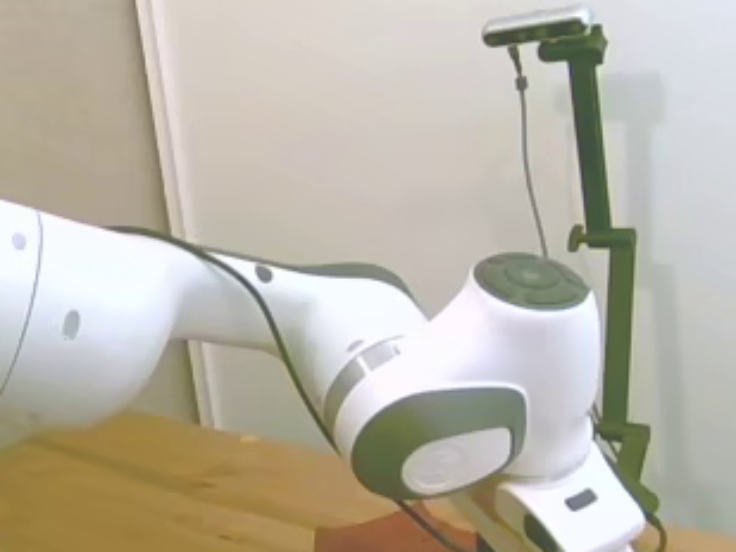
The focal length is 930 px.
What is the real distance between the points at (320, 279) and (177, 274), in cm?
14.8
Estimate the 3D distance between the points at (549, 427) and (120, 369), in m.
0.281
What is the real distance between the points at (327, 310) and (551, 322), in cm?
14.5
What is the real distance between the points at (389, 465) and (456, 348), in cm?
7.8
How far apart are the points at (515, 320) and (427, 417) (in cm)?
7.6
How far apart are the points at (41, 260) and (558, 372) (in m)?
0.307
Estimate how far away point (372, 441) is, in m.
0.539
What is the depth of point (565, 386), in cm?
55.5
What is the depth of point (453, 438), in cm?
53.4
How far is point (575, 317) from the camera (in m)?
0.540
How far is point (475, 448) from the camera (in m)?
0.541
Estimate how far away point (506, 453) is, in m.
0.553
